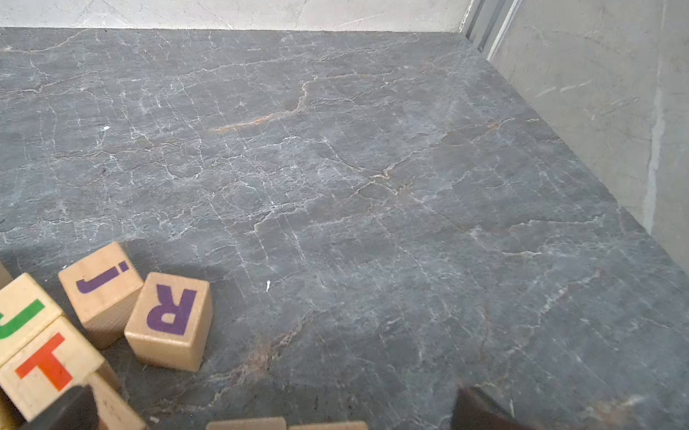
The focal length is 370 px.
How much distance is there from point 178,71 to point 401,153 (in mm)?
211

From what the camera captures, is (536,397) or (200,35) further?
(200,35)

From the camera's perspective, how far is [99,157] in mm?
233

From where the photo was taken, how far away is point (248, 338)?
183mm

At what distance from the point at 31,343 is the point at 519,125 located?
37.2cm

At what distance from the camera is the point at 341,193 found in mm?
258

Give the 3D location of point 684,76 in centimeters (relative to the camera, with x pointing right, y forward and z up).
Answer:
(24.7, 31.8, 9.8)

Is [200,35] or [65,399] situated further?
[200,35]

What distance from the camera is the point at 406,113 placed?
0.33 meters

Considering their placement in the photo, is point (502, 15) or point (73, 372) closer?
point (73, 372)

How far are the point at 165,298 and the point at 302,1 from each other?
360mm

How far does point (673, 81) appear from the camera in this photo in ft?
1.06

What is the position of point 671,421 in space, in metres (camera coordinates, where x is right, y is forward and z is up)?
(0.150, 0.210, -0.089)

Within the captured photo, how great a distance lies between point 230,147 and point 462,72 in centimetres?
25.7

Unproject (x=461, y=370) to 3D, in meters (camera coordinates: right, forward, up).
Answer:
(0.055, 0.200, -0.071)

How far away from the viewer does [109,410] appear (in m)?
0.08

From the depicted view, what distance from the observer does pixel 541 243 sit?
26.6 cm

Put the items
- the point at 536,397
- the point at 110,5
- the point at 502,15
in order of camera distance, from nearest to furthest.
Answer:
the point at 536,397, the point at 110,5, the point at 502,15

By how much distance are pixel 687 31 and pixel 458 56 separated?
0.549ft

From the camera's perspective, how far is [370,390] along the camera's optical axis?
18.3 cm

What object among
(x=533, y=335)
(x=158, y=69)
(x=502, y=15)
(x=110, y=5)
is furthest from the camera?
(x=502, y=15)

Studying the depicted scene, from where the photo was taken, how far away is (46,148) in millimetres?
227
